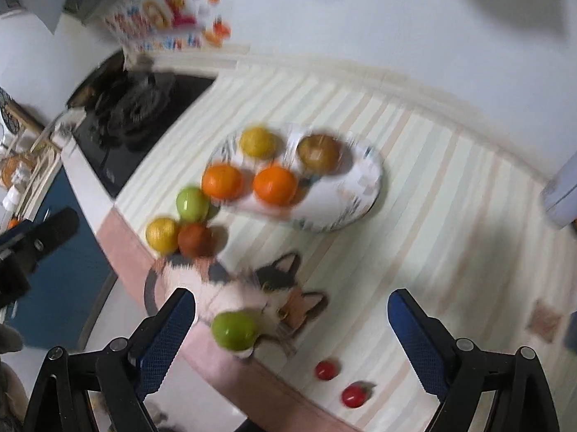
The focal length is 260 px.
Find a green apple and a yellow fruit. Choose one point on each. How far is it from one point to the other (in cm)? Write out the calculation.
Green apple: pixel (192, 203), depth ≈ 36.1 cm
Yellow fruit: pixel (257, 141), depth ≈ 36.0 cm
Gap across the image ≈ 13.3 cm
Depth gap = 36.1 − 36.0 = 0.1 cm
Distance = √(gap across the image² + depth gap²) = √(13.3² + 0.1²) = 13.3 cm
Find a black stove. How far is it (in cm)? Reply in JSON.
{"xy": [135, 114], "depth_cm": 56.8}
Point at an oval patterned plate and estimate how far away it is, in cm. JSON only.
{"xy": [358, 188], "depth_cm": 34.4}
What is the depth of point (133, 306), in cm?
124.2
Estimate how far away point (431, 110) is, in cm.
35.9
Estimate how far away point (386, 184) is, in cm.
34.7
